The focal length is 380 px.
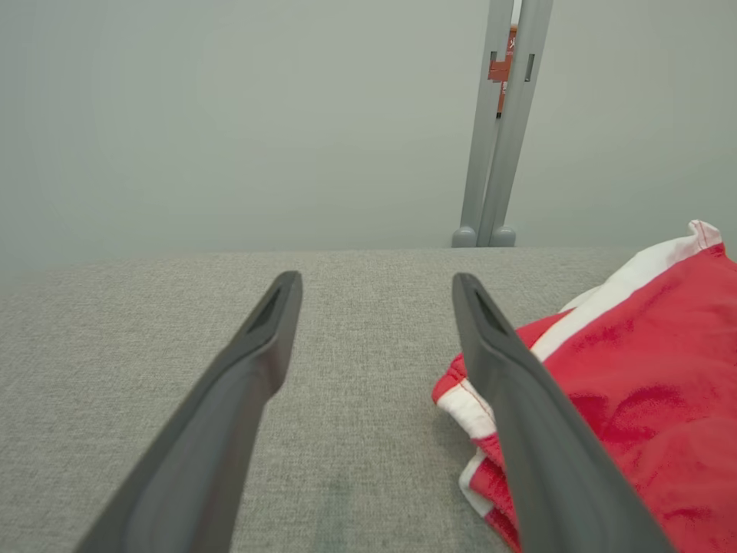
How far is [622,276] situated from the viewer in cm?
22.0

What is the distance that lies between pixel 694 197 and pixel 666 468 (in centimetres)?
68.3

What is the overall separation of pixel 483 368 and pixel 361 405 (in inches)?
4.55

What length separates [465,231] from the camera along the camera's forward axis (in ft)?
2.074

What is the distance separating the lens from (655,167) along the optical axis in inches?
22.71

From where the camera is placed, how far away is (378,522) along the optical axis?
143mm

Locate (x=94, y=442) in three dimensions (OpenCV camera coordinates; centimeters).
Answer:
(-12.6, 7.7, 17.1)

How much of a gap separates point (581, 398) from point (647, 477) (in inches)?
1.26

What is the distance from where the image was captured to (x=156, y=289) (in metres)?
0.276

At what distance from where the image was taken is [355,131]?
54.1 centimetres

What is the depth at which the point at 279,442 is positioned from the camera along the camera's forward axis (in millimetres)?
170

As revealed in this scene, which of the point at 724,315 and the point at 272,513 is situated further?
the point at 724,315

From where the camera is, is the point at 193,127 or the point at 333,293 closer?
the point at 333,293

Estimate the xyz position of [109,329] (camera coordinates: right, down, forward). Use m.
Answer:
(-0.165, 0.034, 0.236)

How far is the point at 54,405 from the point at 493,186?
58.1cm

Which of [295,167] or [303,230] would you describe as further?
[303,230]

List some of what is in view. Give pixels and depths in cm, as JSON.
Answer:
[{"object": "garment", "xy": [702, 384], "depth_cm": 14.7}]

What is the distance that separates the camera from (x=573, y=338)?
177 mm
